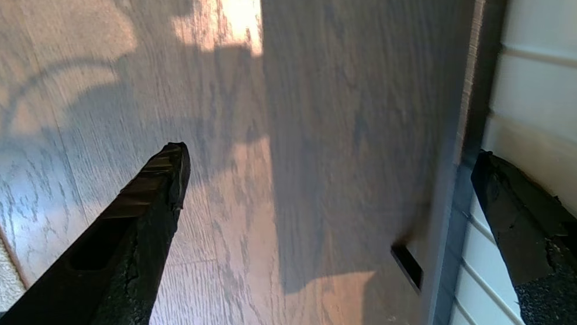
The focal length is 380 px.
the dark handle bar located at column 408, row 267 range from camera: 455 millimetres
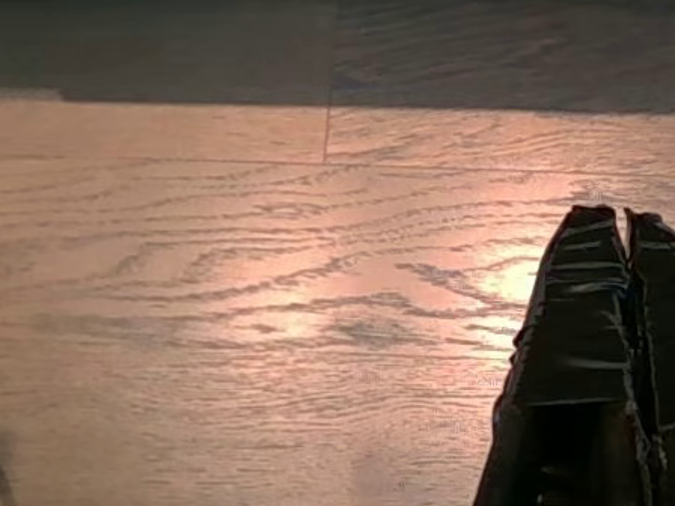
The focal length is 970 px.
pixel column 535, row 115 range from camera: 664 millimetres
